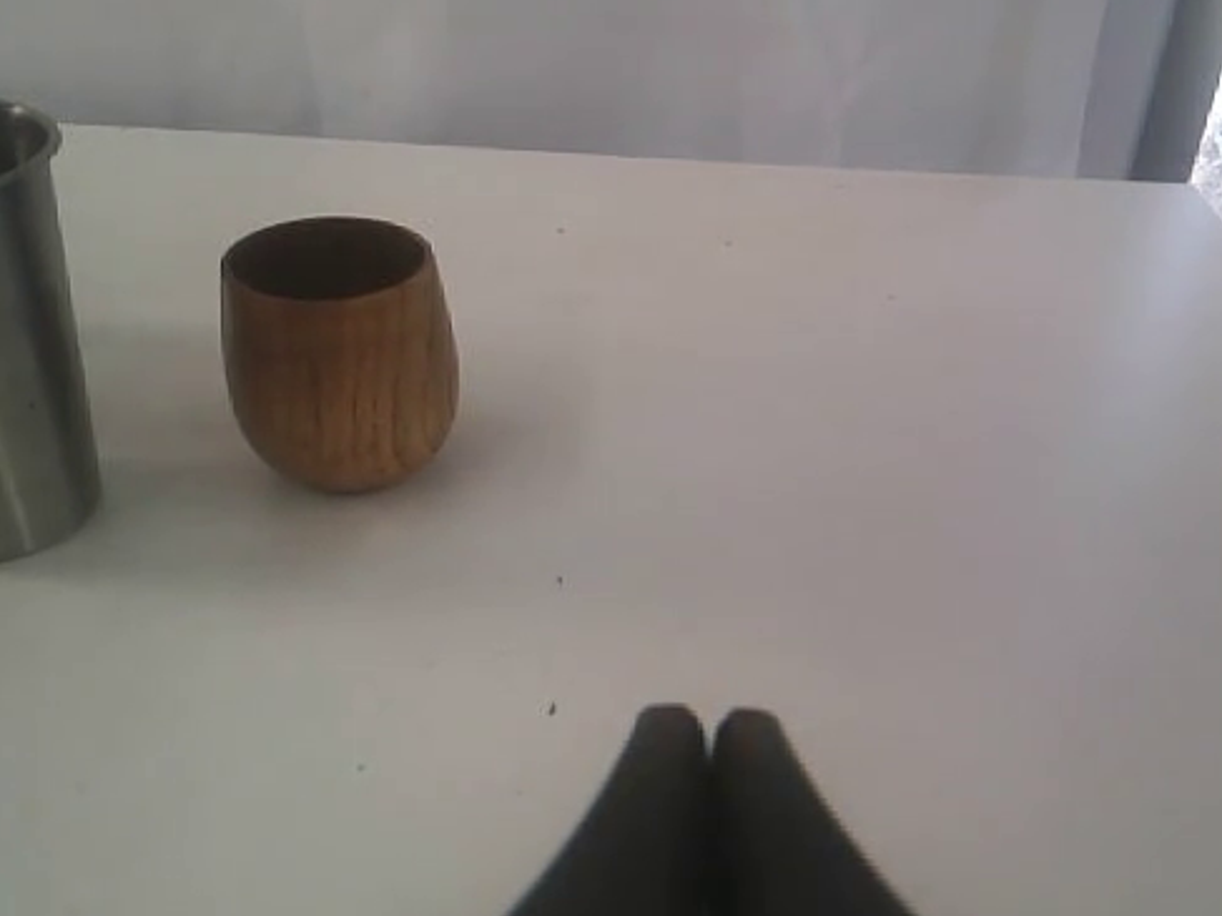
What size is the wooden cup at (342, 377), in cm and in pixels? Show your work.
Real span ~ 10.6 cm
Endpoints: (323, 216), (357, 492)
Span in the image = sqrt((357 - 323)**2 + (492 - 216)**2) = 278 px
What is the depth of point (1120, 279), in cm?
64.7
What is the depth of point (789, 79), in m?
0.768
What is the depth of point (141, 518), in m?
0.436
